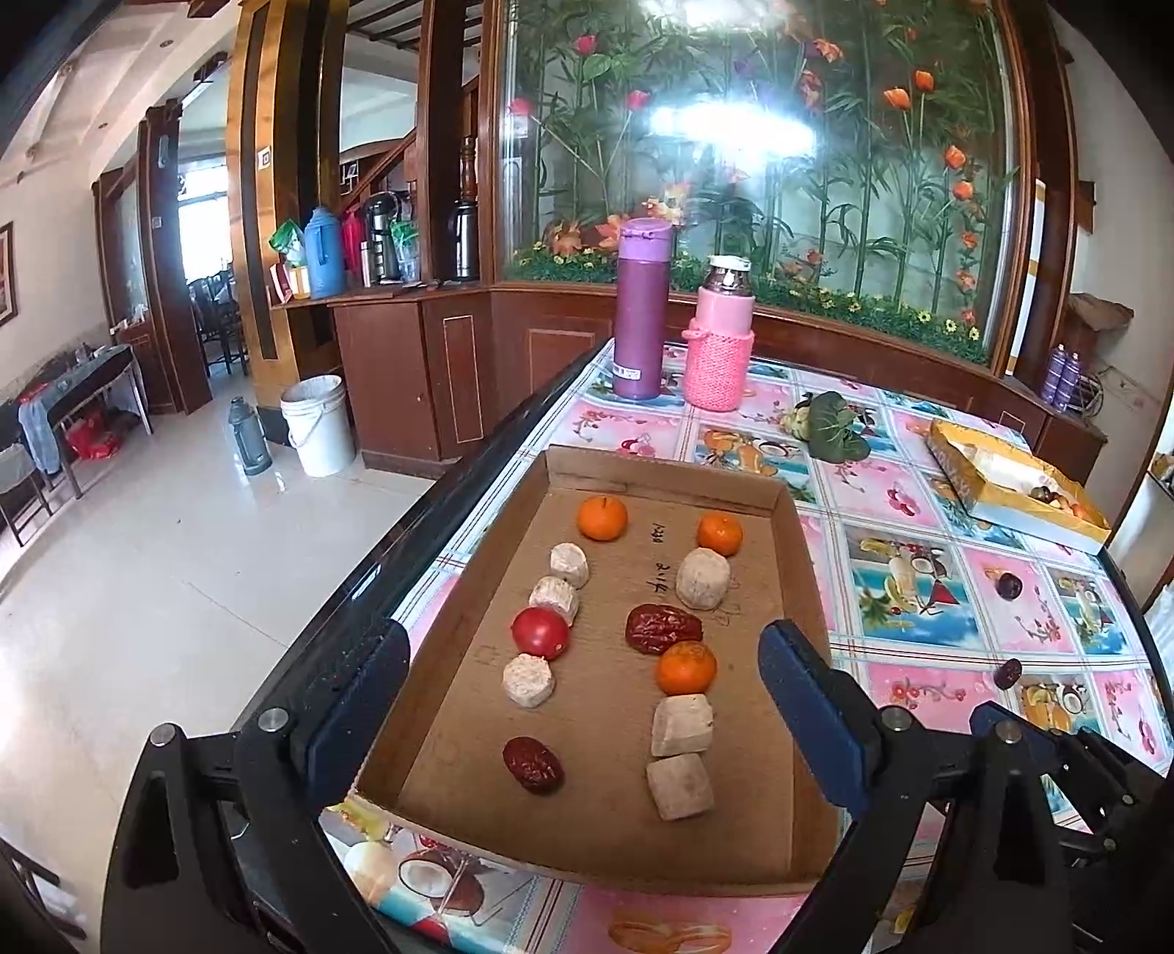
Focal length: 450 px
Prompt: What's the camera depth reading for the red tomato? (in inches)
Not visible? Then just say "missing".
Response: The camera is 9.3 in from the red tomato.

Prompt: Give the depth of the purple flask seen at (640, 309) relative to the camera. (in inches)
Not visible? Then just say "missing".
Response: The purple flask seen at (640, 309) sits about 19.4 in away.

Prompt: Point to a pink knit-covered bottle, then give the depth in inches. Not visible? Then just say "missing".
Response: (720, 344), 18.9 in

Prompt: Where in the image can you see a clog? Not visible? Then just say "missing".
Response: missing

